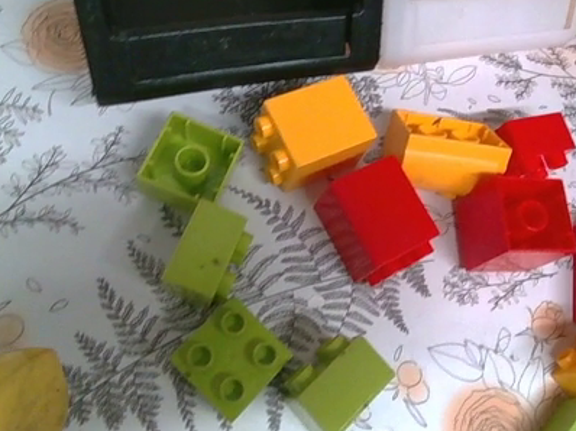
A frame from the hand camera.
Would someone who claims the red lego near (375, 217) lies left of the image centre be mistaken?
yes
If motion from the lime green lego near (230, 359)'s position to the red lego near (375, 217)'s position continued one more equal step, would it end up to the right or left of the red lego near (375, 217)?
right
